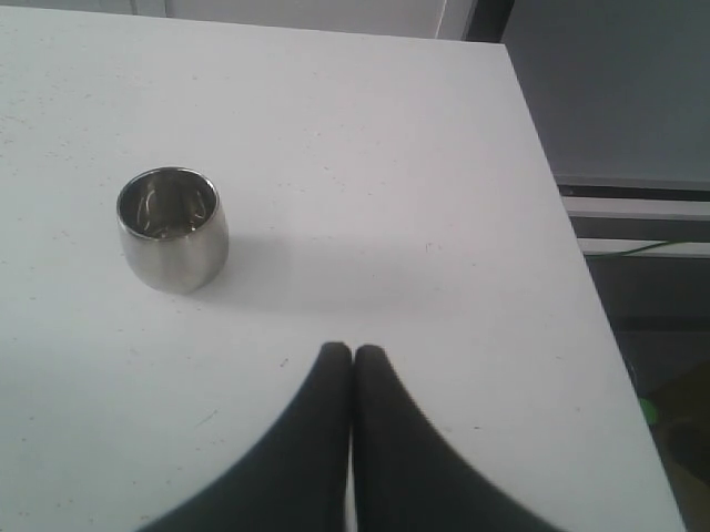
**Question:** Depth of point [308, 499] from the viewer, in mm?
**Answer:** 65

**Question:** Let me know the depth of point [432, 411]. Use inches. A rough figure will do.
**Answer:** 15

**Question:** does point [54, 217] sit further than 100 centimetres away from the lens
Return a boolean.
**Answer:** false

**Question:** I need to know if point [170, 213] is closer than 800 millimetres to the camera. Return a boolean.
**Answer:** true

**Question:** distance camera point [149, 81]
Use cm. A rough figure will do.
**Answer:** 57

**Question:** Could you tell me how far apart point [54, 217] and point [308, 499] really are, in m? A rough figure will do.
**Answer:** 0.46

